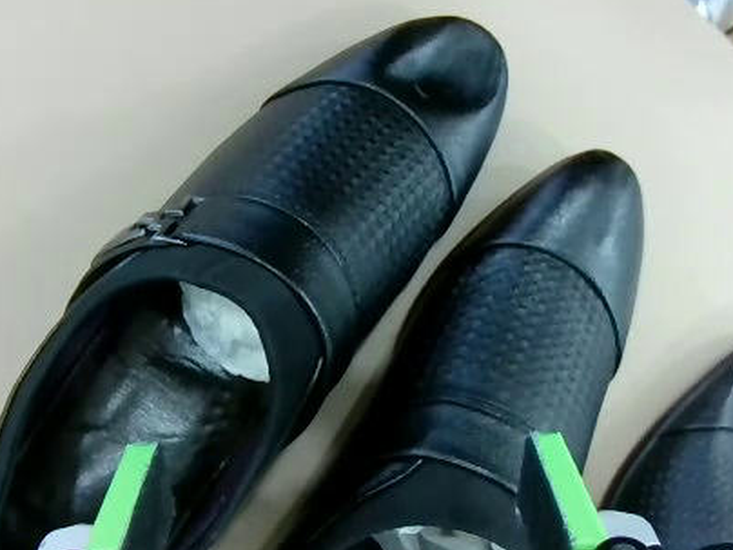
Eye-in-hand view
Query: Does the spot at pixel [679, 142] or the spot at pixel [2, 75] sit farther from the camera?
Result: The spot at pixel [679, 142].
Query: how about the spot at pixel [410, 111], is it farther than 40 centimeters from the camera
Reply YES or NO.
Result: NO.
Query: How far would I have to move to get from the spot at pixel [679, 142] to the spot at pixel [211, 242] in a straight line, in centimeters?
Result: Roughly 24.8 centimeters.
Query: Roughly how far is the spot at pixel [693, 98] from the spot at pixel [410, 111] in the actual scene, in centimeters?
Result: Roughly 18.1 centimeters.
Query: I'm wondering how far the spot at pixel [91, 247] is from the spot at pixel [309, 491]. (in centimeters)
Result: Roughly 12.9 centimeters.
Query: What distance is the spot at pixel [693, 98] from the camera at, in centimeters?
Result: Roughly 31.3 centimeters.
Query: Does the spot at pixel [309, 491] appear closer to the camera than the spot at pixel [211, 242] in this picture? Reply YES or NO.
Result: NO.
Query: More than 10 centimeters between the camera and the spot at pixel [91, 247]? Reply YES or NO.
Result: YES.
